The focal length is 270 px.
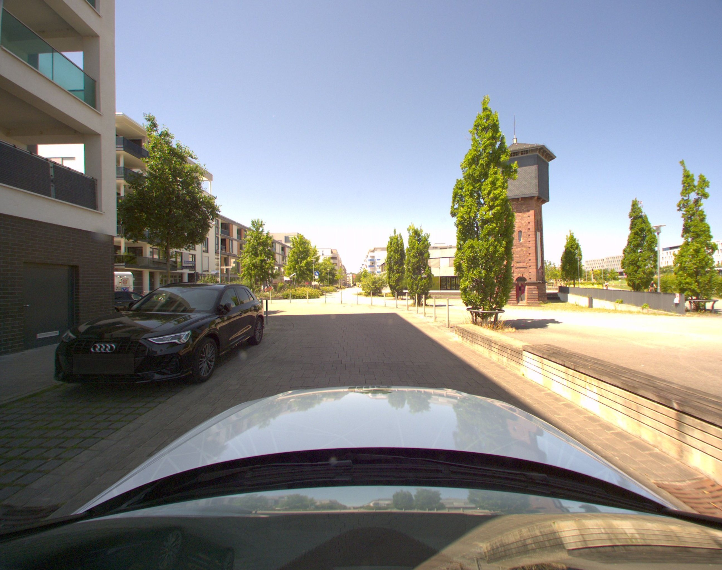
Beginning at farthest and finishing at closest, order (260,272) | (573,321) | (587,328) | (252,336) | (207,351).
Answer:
(260,272)
(573,321)
(587,328)
(252,336)
(207,351)

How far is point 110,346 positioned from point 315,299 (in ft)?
76.4

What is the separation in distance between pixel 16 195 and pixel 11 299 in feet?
7.34

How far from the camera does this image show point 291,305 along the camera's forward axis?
20.8 metres

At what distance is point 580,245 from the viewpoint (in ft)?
119

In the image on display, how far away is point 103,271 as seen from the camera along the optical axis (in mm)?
7994

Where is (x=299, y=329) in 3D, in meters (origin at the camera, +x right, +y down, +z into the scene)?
(-2.23, 1.55, 9.13)

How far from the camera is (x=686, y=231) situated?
12966 millimetres

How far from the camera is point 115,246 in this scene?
27.8 ft

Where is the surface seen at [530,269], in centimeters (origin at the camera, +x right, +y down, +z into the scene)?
(1868, -154, 3068)

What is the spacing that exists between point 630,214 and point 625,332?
15.5 meters

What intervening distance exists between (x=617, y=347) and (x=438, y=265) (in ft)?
163

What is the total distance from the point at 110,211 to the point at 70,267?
203 centimetres

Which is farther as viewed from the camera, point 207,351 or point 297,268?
point 297,268

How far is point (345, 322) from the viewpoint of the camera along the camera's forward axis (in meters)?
10.7

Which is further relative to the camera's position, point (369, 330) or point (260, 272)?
point (260, 272)

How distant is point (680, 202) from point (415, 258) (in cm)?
1308

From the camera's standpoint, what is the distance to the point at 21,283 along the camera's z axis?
5995mm

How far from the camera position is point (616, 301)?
18880mm

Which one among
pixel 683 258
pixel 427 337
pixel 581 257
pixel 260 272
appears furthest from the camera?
pixel 581 257

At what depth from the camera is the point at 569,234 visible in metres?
37.2

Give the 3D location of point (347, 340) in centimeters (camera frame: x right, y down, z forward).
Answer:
(-50, 149, 716)

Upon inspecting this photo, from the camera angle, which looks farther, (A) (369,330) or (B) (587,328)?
(B) (587,328)
